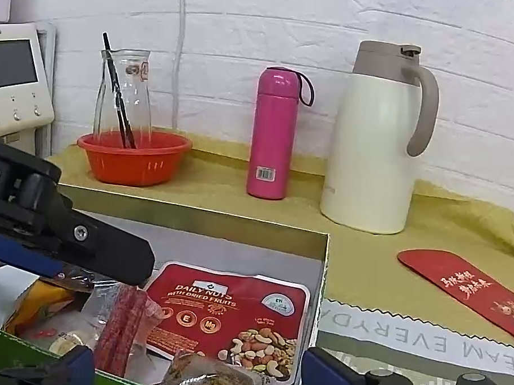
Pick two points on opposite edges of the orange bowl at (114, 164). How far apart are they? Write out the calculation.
Actual size ≈ 14.3 cm
Edges: (88, 159), (181, 159)
Size in pixels = 181 - 88 = 93 px
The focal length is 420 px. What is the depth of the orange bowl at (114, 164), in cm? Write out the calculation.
Distance from the camera = focal length · actual size / size in pixels = 420 · 14.3 / 93 = 64.6 cm
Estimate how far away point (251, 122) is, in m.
0.681
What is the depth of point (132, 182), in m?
0.628
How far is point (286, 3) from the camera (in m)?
0.583
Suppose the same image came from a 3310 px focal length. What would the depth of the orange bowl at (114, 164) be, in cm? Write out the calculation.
Distance from the camera = focal length · actual size / size in pixels = 3310 · 14.3 / 93 = 509.0 cm
